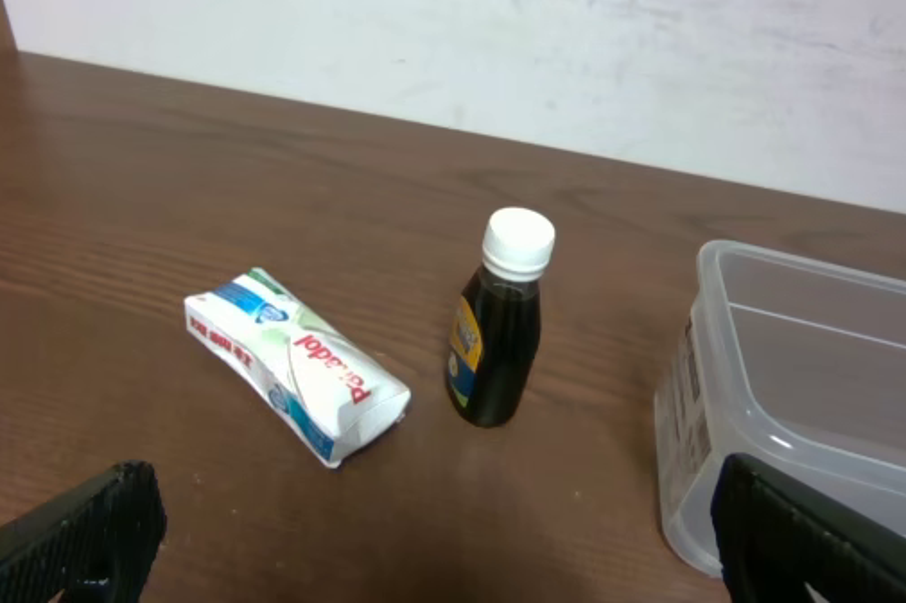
How long is a straight line from the fingertips to the container located at <833, 377>? I need it in cm. Round it. Number only.
30

